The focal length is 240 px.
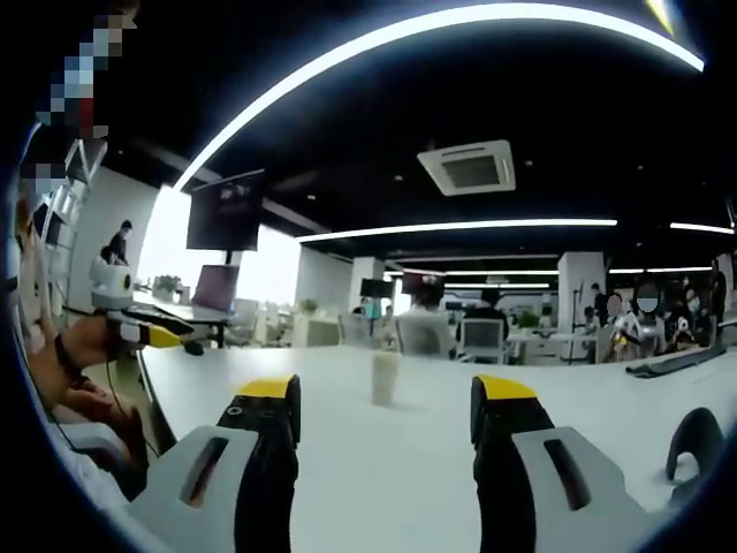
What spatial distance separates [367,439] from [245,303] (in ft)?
10.530

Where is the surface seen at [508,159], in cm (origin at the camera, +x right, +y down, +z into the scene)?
(132.1, -114.0, 210.0)

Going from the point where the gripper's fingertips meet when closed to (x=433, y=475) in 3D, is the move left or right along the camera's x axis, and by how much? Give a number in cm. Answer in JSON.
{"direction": "right", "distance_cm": 6.3}

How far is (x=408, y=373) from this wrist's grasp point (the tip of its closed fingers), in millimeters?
845

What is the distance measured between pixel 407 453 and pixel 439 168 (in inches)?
105.54

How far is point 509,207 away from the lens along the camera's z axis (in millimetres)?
3179

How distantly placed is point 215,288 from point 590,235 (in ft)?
17.554

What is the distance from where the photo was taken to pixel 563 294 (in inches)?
160.89

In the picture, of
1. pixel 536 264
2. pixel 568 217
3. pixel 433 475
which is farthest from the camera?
pixel 536 264

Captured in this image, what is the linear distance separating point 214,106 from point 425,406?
3330 millimetres

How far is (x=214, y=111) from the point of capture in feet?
6.356

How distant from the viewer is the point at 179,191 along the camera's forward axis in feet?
11.599

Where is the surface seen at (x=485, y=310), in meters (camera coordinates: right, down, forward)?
(1.083, 0.427, 2.348)

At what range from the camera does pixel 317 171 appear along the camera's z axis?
3292mm

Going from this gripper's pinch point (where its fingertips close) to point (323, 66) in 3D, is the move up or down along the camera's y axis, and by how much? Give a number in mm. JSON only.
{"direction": "up", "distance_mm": 1584}

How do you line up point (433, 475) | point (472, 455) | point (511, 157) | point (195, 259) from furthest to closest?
1. point (195, 259)
2. point (511, 157)
3. point (472, 455)
4. point (433, 475)

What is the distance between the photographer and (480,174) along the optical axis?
2.467 meters

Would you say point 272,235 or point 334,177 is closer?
point 334,177

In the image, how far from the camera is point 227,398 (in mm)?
403

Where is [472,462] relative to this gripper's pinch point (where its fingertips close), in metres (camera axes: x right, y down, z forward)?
(0.132, 0.247, 0.144)

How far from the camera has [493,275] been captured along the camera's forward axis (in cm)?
523.3

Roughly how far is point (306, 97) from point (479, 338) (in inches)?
118.15

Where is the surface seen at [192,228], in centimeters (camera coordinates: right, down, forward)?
(-106.9, -23.1, 107.0)

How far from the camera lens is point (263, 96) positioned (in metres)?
1.589

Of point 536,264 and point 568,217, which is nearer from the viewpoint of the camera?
point 568,217

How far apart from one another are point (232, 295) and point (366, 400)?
798 mm

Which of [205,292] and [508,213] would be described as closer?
[205,292]
